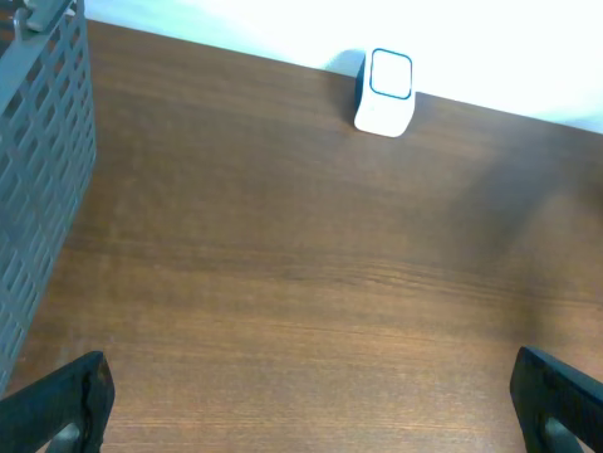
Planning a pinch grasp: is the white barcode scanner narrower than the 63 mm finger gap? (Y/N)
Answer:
N
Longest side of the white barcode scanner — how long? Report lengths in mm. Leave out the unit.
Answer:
138
